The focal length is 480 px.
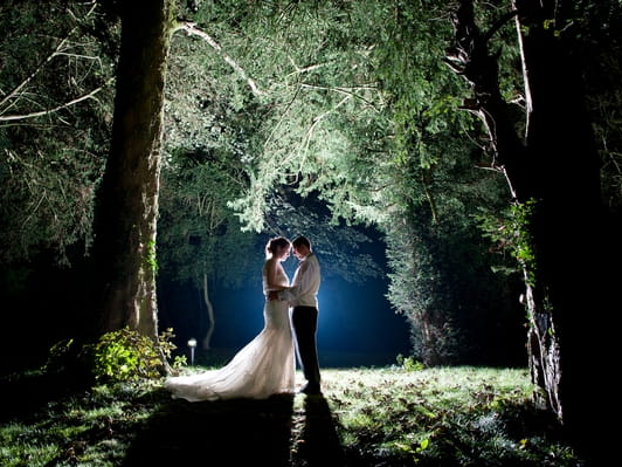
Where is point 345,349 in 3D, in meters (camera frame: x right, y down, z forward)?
(2.25, 7.59, 31.67)

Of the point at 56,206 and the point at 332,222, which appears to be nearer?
the point at 56,206

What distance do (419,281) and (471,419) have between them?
10.9 m

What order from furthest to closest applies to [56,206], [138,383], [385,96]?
[56,206], [385,96], [138,383]

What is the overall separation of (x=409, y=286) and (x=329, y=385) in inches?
350

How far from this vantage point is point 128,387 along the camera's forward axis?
6.69m

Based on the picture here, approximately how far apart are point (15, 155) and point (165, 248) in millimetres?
10500

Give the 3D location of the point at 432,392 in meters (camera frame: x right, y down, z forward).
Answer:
(1.89, 2.49, 7.62)

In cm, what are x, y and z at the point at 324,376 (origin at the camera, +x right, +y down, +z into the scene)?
(28, 306, 1034)

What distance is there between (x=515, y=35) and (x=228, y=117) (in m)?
9.54

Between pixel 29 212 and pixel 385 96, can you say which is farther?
pixel 29 212

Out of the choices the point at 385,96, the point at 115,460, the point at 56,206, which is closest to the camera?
the point at 115,460

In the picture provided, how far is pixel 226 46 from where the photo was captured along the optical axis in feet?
38.4

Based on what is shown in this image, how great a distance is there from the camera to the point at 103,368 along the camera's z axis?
22.6 ft

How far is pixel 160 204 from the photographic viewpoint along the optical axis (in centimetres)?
2274

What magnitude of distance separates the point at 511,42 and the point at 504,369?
7724mm

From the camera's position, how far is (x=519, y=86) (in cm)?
1071

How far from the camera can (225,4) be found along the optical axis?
1089 cm

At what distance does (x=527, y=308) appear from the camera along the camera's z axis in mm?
6069

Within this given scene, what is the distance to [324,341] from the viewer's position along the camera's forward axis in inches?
1247

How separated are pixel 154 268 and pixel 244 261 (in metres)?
18.0

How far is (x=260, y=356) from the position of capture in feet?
22.8

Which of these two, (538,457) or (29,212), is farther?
(29,212)
